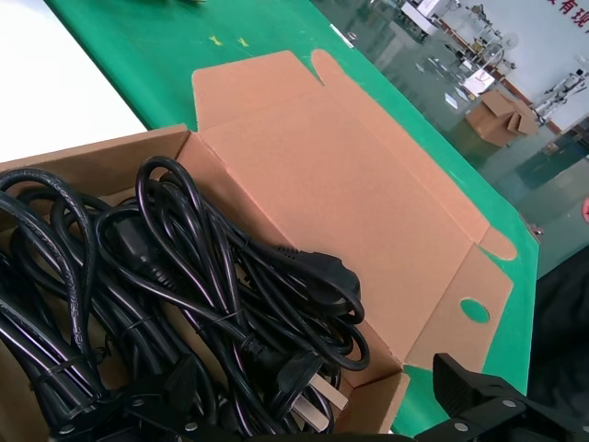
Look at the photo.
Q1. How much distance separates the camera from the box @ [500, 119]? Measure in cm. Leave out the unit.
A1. 317.1

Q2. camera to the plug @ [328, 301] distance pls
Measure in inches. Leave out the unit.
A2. 8.6

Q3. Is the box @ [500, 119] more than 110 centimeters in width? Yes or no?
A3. No

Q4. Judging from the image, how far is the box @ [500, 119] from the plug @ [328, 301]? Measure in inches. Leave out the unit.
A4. 141.1

